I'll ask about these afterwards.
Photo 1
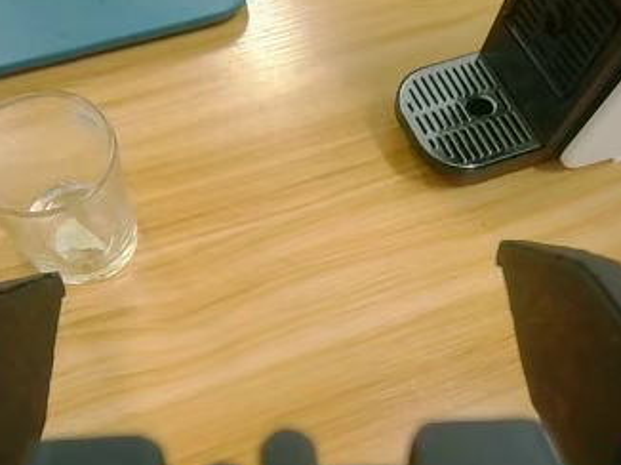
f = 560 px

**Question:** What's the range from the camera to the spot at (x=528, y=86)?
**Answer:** roughly 382 mm

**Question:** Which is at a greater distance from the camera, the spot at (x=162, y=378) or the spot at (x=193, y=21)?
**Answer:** the spot at (x=193, y=21)

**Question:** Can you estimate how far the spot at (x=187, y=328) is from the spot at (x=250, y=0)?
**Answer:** roughly 264 mm

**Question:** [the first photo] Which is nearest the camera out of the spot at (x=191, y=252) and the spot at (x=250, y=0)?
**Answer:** the spot at (x=191, y=252)

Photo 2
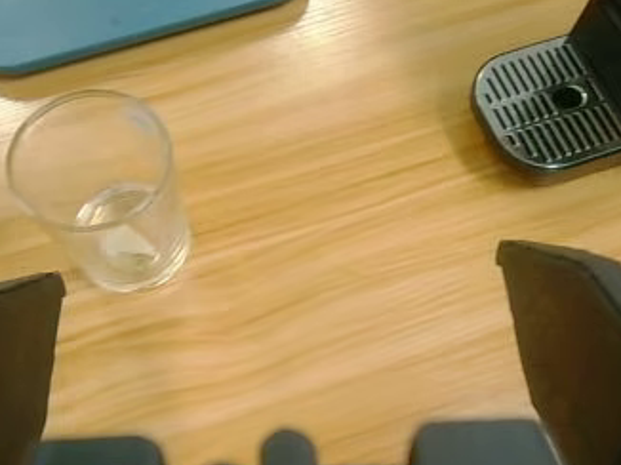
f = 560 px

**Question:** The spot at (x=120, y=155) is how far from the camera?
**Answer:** roughly 309 mm

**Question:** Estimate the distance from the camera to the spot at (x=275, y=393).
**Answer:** roughly 289 mm

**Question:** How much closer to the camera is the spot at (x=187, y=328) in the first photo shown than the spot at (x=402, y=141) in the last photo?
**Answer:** 49 mm

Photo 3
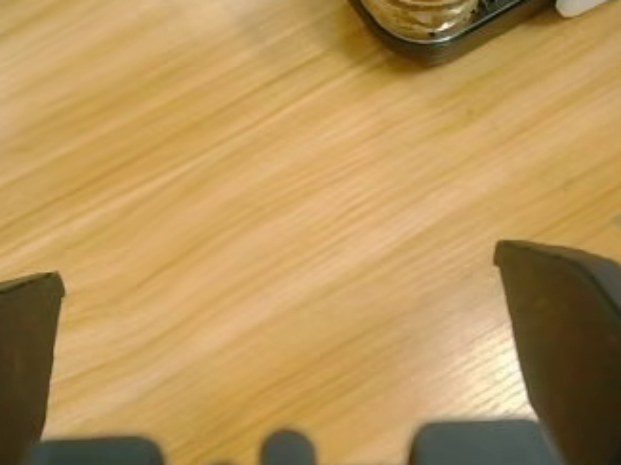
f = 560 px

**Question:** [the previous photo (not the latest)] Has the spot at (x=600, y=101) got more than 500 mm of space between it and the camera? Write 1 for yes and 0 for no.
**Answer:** 0

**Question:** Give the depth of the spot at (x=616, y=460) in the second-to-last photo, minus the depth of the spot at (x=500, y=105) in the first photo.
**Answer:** -316 mm

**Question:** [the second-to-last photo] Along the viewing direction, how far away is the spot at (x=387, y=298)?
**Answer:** roughly 318 mm

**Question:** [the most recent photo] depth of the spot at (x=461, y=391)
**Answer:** roughly 262 mm

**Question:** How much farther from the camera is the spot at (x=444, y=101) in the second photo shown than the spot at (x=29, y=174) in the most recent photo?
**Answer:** 94 mm

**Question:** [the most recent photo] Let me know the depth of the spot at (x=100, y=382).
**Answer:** roughly 254 mm

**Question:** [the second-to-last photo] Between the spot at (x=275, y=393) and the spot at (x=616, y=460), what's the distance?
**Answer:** roughly 224 mm

